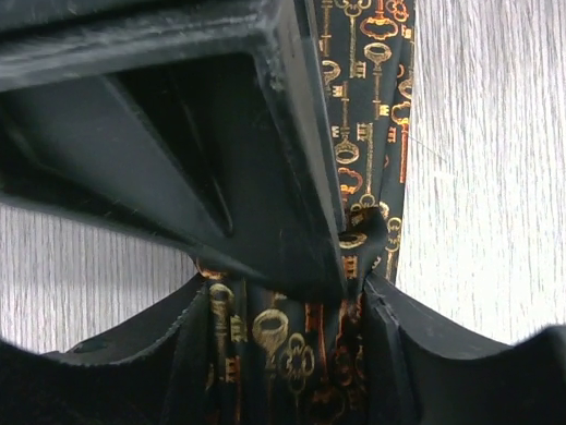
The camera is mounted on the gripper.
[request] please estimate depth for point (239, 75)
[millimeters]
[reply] Point (239, 75) appears at a camera distance of 64 millimeters.
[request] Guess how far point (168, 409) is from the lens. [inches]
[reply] In camera coordinates, point (168, 409) has a depth of 3.0 inches.
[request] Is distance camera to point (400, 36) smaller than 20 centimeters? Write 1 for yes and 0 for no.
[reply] 1
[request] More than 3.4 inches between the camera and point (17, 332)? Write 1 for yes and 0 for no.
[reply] 1
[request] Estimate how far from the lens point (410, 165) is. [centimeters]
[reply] The camera sees point (410, 165) at a depth of 15.6 centimeters.
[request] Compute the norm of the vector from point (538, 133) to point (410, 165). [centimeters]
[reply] Measured in 3D, the distance from point (538, 133) to point (410, 165) is 4.9 centimeters.
